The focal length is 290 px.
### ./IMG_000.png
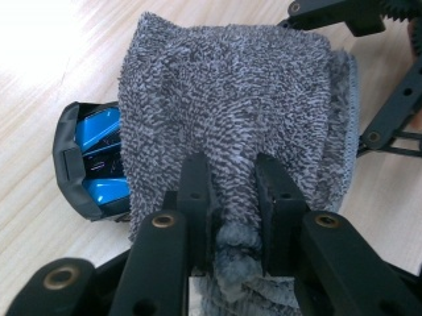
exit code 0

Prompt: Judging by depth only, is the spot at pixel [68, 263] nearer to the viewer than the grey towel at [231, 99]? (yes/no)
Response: yes

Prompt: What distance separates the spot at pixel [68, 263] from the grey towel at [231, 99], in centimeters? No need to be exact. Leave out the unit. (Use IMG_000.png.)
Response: 8

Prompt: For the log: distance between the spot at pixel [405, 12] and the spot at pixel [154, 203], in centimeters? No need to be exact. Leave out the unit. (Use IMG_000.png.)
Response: 15

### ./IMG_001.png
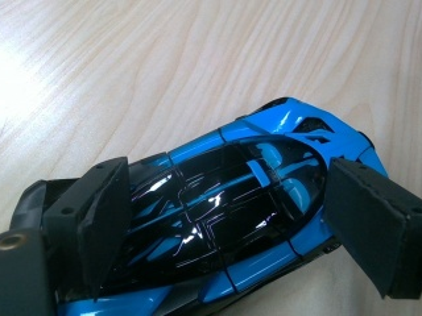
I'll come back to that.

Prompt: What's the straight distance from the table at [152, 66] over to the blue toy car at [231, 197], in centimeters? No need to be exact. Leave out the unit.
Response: 11

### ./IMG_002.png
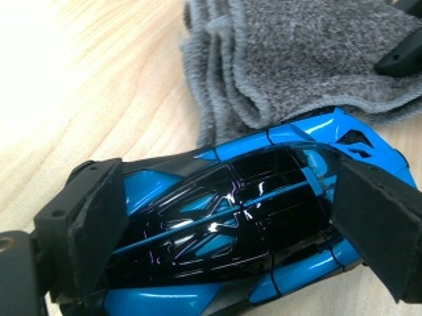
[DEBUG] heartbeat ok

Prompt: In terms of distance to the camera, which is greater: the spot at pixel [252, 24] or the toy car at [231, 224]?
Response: spot at pixel [252, 24]

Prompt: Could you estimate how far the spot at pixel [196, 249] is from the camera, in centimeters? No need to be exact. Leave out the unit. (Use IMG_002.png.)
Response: 9

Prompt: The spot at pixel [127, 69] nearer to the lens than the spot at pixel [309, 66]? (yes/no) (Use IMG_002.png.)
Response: no

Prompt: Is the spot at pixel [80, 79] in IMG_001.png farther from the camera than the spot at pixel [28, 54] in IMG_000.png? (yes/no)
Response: no

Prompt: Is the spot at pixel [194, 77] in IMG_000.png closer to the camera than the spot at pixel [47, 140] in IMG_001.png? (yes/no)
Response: yes

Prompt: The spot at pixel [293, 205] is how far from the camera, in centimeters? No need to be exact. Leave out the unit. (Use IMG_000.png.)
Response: 8

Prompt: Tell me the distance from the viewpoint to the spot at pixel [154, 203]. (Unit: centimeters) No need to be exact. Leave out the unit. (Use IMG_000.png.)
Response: 12

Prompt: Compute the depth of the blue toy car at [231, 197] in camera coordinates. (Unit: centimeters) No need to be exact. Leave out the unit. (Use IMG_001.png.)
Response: 11

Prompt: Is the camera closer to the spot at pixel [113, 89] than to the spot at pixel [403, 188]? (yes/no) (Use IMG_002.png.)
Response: no

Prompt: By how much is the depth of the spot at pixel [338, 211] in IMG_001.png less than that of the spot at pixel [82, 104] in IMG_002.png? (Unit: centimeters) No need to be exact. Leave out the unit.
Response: 6

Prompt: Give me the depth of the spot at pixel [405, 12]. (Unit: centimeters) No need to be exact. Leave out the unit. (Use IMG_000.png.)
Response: 14

